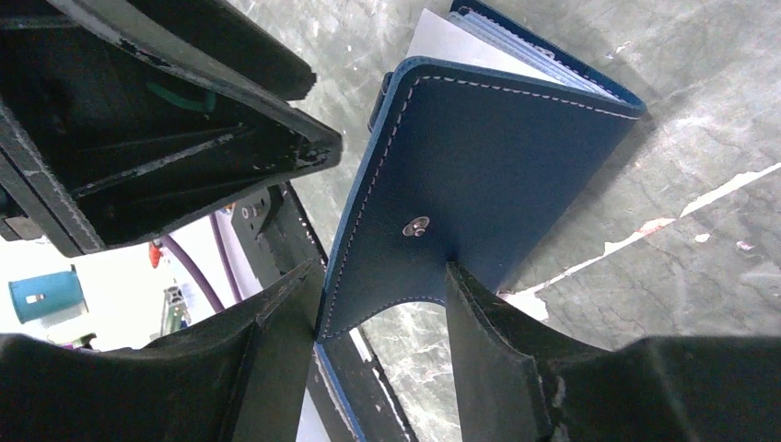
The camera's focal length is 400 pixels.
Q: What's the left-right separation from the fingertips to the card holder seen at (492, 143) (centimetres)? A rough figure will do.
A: 3 cm right.
